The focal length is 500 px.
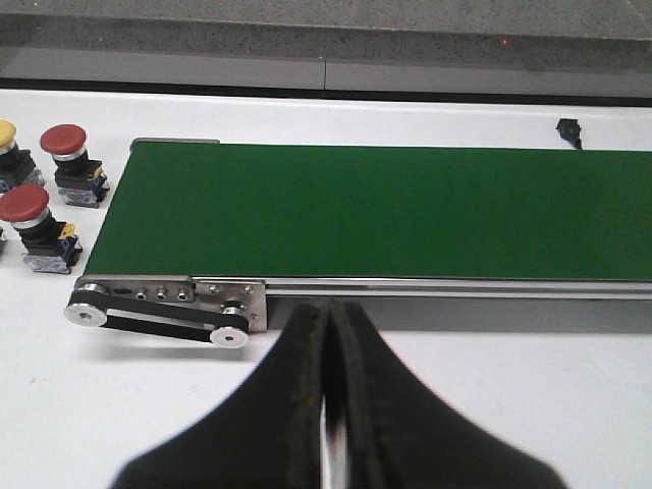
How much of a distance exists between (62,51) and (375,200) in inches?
16.68

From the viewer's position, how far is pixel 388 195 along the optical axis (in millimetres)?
415

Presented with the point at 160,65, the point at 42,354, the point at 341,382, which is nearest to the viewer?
the point at 341,382

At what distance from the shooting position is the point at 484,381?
38.1 centimetres

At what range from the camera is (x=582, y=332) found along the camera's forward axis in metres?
0.415

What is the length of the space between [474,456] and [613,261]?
0.370 metres

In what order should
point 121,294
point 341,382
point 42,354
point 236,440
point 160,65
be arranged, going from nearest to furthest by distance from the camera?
point 236,440 < point 341,382 < point 121,294 < point 42,354 < point 160,65

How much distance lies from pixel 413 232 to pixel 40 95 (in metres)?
0.490

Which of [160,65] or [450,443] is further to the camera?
[160,65]

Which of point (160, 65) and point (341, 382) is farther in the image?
point (160, 65)

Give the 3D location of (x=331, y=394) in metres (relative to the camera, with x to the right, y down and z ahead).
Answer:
(0.001, 0.034, 0.098)

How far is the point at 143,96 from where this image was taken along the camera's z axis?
0.612 meters

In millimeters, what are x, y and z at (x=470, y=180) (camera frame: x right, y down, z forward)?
(123, -35, 430)

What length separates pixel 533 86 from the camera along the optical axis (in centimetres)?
61.8

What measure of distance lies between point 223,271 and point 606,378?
0.992 ft

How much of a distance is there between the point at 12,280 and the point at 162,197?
14.9 centimetres

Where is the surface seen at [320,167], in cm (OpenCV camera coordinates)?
(-0.6, -4.7, 43.5)

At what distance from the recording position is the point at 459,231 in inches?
15.31

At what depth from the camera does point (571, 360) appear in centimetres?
39.7

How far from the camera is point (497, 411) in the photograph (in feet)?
1.201

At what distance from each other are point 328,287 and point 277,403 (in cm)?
28.9

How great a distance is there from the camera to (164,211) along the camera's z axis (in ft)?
1.287

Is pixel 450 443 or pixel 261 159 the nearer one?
pixel 450 443
